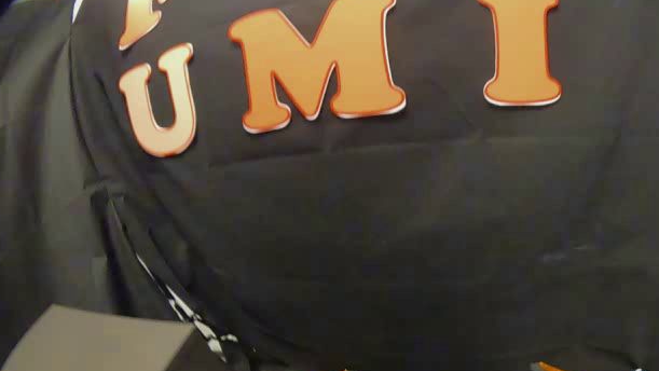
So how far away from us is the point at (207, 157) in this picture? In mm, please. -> 898
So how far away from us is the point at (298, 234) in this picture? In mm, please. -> 894
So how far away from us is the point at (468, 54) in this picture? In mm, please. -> 606
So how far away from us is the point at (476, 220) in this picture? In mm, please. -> 717
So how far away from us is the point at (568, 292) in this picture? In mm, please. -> 696
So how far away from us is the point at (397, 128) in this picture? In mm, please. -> 705
